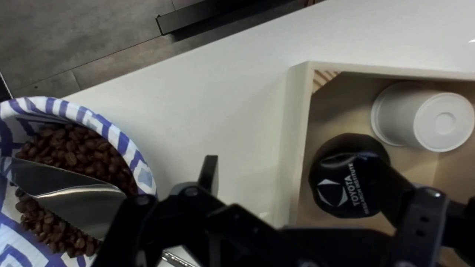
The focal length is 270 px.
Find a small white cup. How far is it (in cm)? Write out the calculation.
Pixel: (426, 118)
Edges: (418, 148), (427, 89)
Size in the image = √((427 - 418)² + (148 - 89)²) = 60 px
True size ≈ 3.7 cm
Distance = focal length × true size / size in the image = 270 × 3.7 / 60 = 16.6 cm
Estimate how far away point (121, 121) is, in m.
0.219
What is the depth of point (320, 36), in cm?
20.6
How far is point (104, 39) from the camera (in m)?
1.064
